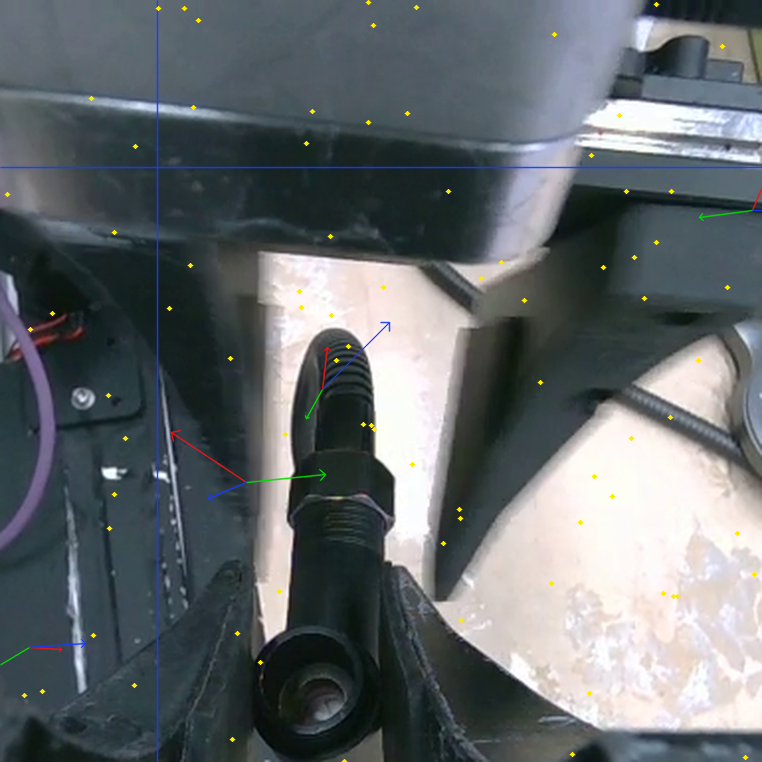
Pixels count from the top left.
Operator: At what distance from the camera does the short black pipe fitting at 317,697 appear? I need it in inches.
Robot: 5.5
